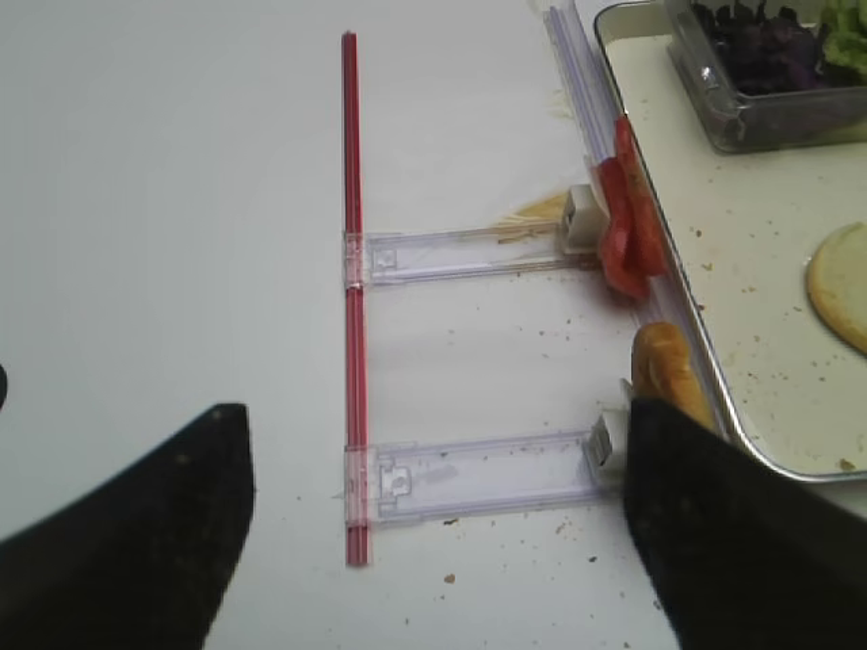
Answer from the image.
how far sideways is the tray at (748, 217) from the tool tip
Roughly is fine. Right by 19 cm
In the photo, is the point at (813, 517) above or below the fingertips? Below
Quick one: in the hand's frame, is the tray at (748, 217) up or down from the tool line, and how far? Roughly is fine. Down by 4 cm
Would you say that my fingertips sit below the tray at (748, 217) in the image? Yes
